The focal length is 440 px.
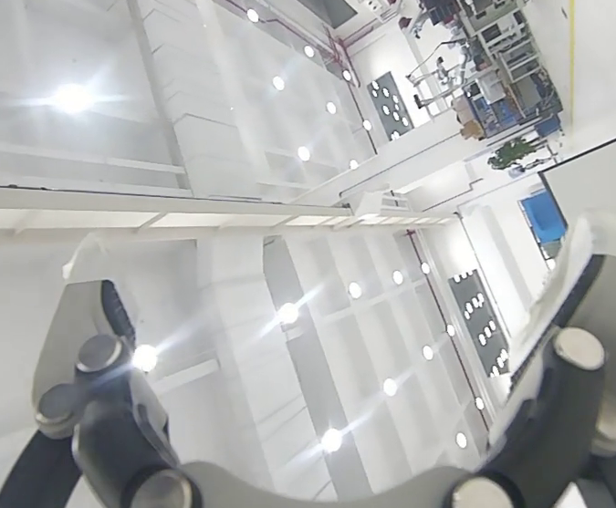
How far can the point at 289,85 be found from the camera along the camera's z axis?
5.93 m

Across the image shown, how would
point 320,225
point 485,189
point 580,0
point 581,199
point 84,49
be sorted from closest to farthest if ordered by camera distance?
point 581,199 < point 580,0 < point 84,49 < point 320,225 < point 485,189

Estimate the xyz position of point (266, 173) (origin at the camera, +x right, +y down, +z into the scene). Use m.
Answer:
(-0.463, -0.975, 5.196)

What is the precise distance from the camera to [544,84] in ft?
16.70

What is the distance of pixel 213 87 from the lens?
15.112ft

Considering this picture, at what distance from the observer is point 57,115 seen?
357.3 cm

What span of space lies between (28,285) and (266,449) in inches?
100.18

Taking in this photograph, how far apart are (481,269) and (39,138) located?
6073 millimetres

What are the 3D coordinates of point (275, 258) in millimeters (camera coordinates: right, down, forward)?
(-349, 39, 5244)

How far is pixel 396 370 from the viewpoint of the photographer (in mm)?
6075

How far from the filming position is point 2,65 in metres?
3.31

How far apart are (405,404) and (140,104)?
492.3 centimetres

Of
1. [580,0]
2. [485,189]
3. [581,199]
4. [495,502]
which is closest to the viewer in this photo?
[495,502]

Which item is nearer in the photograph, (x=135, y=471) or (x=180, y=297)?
(x=135, y=471)

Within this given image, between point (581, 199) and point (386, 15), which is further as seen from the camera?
point (386, 15)

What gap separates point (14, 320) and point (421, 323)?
5.42m

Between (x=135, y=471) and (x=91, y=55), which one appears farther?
(x=91, y=55)

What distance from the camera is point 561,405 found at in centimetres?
7.4

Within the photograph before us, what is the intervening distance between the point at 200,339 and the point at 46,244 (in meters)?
1.60

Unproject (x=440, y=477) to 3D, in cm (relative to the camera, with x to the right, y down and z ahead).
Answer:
(2.0, 3.3, 6.6)

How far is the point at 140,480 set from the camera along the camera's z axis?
0.239 ft

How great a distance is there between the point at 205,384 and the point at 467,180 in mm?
4749

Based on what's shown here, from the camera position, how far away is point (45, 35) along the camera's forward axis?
362.5 centimetres
